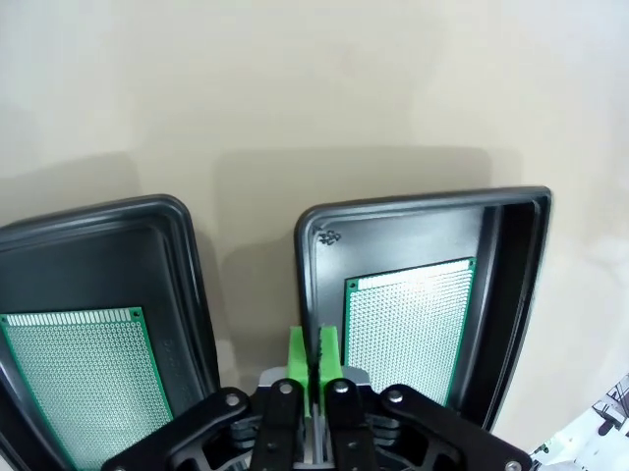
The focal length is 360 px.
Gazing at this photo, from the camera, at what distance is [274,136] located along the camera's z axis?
0.137 metres

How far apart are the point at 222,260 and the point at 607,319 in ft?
1.354

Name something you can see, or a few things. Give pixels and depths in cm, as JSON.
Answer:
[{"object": "board", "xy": [74, 378], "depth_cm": 13.7}]

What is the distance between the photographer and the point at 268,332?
164 mm

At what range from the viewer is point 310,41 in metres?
0.128

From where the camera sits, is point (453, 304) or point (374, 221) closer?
point (374, 221)

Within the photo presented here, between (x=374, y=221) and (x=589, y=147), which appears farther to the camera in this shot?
(x=589, y=147)

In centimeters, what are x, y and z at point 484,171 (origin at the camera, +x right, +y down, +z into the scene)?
(9.1, -3.7, 17.4)

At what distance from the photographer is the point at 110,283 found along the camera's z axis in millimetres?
131

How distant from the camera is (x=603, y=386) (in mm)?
379

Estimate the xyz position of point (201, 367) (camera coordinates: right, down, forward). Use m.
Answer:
(-0.047, 0.053, 0.135)

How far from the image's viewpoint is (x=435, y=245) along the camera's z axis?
0.170 meters

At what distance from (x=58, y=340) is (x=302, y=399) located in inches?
4.64

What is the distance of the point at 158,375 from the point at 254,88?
13.6 centimetres

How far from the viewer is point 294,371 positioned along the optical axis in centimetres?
12.6

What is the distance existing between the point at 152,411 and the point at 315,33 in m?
0.195

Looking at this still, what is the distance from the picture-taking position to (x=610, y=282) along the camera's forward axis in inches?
10.74

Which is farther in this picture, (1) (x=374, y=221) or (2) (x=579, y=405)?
(2) (x=579, y=405)
